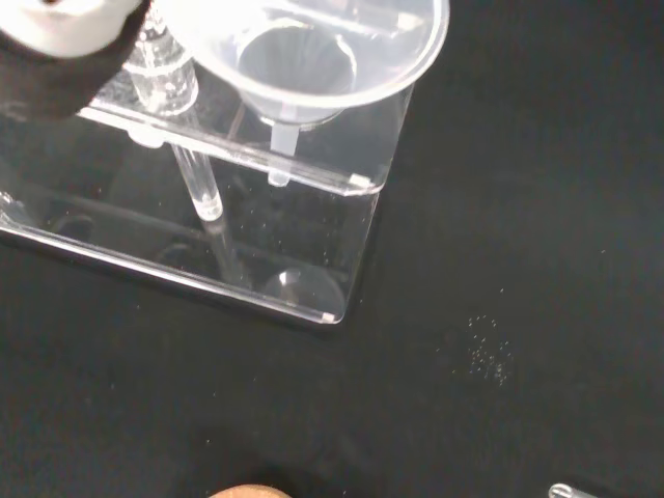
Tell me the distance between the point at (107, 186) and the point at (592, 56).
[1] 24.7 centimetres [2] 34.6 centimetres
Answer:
[2] 34.6 centimetres
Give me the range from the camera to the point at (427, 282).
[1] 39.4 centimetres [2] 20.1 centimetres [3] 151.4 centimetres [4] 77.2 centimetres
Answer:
[1] 39.4 centimetres
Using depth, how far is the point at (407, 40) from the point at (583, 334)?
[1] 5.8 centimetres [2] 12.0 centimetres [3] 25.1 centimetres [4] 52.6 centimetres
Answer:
[3] 25.1 centimetres
